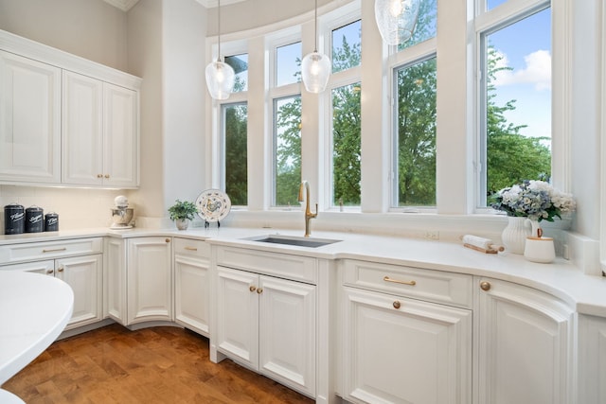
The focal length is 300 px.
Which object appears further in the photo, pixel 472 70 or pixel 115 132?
pixel 115 132

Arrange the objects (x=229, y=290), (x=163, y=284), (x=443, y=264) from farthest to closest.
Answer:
(x=163, y=284)
(x=229, y=290)
(x=443, y=264)

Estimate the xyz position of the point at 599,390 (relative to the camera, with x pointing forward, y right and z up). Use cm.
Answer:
(83, 83, -53)

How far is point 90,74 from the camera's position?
2.69 meters

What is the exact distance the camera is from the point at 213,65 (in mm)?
2158

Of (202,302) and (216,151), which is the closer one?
(202,302)

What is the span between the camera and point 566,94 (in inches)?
55.8

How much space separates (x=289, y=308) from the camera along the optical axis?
172 cm

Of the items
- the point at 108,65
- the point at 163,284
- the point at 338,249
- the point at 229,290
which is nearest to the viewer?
the point at 338,249

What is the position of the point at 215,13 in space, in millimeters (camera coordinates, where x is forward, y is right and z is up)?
(3268, -967, 2080)

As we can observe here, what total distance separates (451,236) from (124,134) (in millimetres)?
3094

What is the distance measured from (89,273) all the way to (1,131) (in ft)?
4.16

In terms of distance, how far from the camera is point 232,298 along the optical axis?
6.52ft

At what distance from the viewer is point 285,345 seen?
5.68 feet

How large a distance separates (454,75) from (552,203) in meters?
1.09

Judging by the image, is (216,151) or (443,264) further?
(216,151)

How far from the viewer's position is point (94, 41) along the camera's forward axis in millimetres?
3031

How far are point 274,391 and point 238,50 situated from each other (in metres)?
3.28

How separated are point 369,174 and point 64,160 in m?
2.61

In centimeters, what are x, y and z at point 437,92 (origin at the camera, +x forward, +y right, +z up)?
(207, 94, 77)

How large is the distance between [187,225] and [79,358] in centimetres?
129

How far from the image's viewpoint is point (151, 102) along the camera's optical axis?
2982 millimetres

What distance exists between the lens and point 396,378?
1420mm
